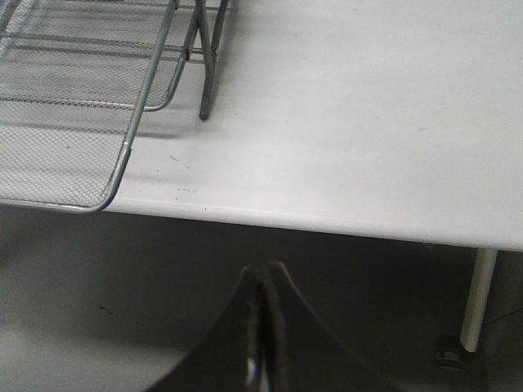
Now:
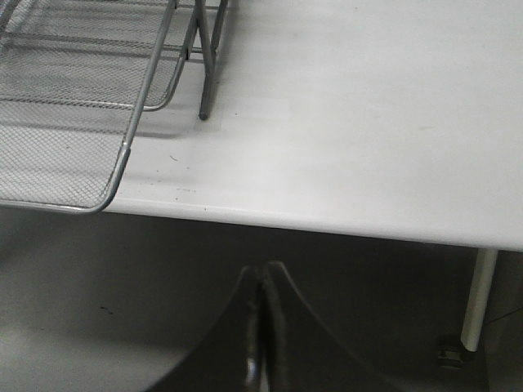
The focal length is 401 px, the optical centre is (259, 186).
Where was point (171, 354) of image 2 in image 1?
[171, 354]
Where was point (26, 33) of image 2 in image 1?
[27, 34]
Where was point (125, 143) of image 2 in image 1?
[126, 143]
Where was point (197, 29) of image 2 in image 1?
[197, 30]
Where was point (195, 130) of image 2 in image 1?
[196, 130]
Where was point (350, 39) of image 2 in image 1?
[350, 40]
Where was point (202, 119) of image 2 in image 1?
[202, 119]
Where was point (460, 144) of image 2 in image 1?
[459, 145]
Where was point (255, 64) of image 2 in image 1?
[255, 64]
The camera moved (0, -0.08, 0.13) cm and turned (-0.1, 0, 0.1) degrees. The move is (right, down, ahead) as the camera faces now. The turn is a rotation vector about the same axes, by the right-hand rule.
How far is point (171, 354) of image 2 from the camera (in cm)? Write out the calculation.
In image 1: (171, 354)
Lens distortion: small
Without the rotation = (171, 354) rotated by (0.1, 0, -0.1) degrees = (171, 353)
Disparity in y = 353 - 354 = -1 px, too small to triangulate
Estimated depth ~ 100.3 cm
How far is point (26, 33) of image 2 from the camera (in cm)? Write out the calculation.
In image 1: (27, 34)
Lens distortion: small
Without the rotation = (27, 34) rotated by (0.1, 0, -0.1) degrees = (27, 34)
Disparity in x = 27 - 26 = 1 px, too small to triangulate
Estimated depth ~ 52.1 cm
